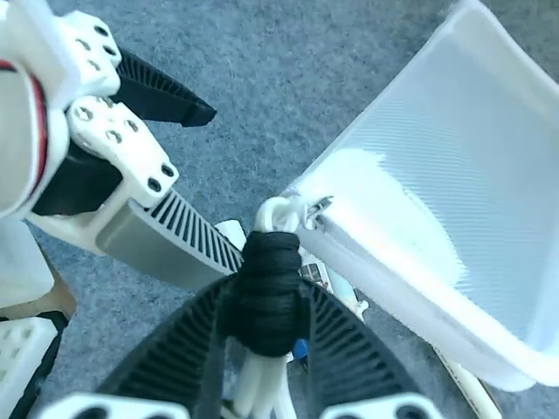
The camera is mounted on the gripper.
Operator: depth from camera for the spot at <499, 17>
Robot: 30.2 cm, roughly.
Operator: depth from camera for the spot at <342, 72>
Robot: 27.5 cm, roughly.
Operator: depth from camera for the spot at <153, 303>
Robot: 21.3 cm, roughly.
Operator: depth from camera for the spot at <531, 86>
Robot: 25.6 cm, roughly.
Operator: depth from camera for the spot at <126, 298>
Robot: 21.3 cm, roughly.
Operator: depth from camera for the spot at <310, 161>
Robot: 24.8 cm, roughly.
